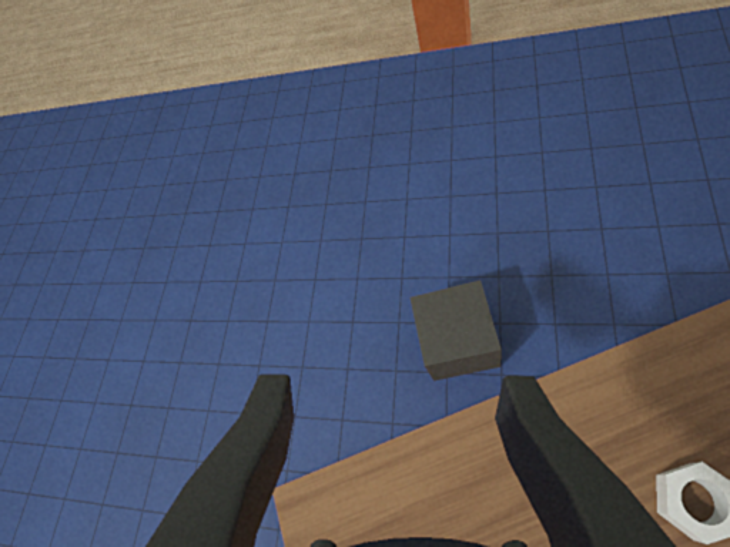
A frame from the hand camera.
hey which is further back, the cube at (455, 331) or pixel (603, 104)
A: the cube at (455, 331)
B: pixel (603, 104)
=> B
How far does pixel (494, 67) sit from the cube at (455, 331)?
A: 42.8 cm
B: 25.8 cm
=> B
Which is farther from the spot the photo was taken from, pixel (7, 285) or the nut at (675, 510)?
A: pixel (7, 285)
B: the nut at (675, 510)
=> A
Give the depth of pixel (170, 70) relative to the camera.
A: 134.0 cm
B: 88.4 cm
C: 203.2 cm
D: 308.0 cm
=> C
